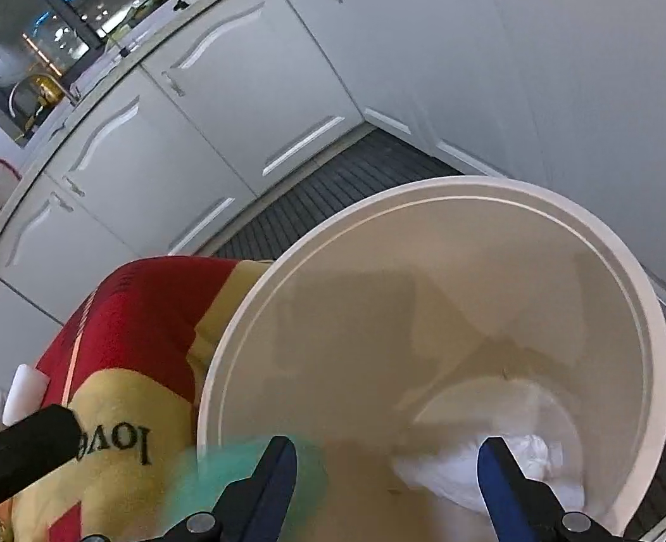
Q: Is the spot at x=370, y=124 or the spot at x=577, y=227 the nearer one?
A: the spot at x=577, y=227
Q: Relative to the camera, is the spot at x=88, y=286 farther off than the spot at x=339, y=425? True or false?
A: true
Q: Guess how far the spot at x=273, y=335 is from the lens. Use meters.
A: about 0.284 m
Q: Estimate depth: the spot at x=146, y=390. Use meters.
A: about 0.218 m
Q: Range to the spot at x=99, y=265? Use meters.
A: about 1.280 m
